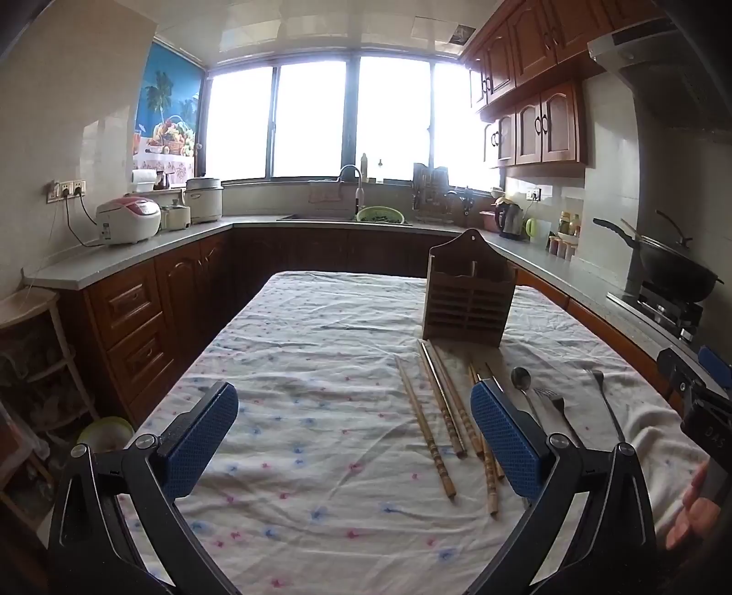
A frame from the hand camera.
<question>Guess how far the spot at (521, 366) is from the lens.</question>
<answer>38.0 centimeters</answer>
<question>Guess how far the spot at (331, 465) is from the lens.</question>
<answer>22.7 centimeters</answer>
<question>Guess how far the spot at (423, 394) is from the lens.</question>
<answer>32.7 centimeters</answer>
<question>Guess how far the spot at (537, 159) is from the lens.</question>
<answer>111.0 centimeters</answer>
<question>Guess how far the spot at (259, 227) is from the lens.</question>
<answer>155.2 centimeters</answer>
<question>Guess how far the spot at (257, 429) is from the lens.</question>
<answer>26.0 centimeters</answer>
